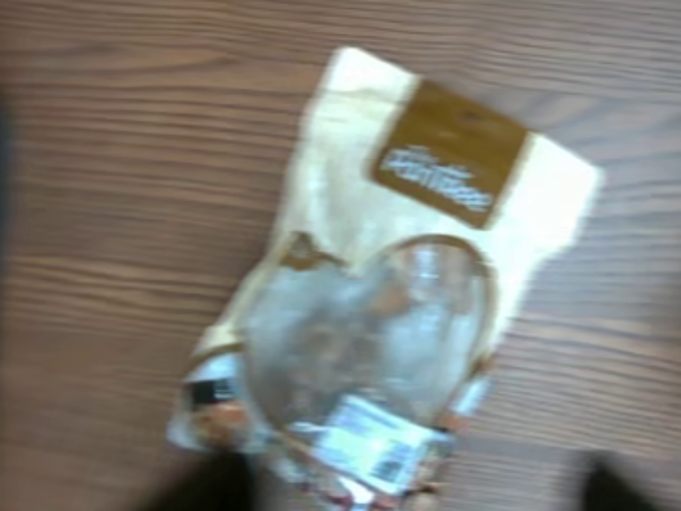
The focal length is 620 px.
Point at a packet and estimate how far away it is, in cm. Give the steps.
Location: (436, 197)
Edge pixels: (295, 482), (474, 102)
Size in the image = sqrt((474 - 295)**2 + (482 - 102)**2) = 420 px
True size ~ 21.8 cm
Depth = focal length * true size / size in the image = 620 * 21.8 / 420 = 32.2 cm
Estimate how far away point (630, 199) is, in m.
0.334
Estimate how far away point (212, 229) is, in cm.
34.5
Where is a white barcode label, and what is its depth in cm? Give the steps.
Location: (373, 443)
Edge pixels: (328, 423), (416, 465)
Size in the image = sqrt((416 - 328)**2 + (465 - 423)**2) = 98 px
True size ~ 5.1 cm
Depth = focal length * true size / size in the image = 620 * 5.1 / 98 = 32.3 cm
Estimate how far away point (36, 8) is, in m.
0.347
